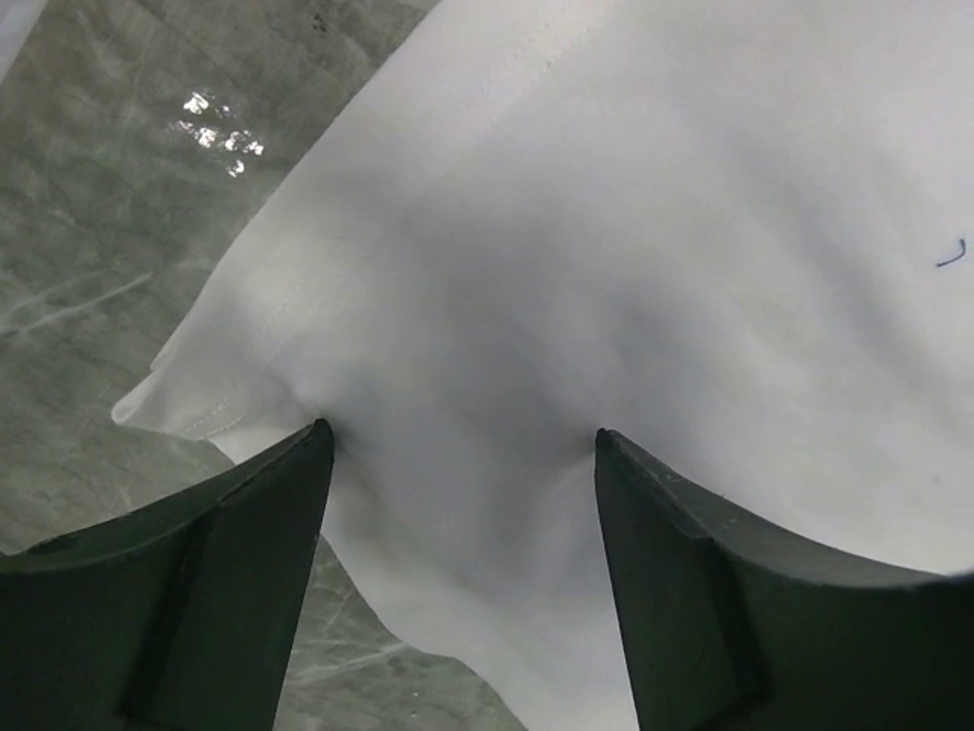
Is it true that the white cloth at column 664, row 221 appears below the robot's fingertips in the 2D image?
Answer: Nope
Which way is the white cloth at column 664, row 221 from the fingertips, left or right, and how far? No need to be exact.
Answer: Right 2 in
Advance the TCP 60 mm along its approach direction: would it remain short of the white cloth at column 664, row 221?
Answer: Nope
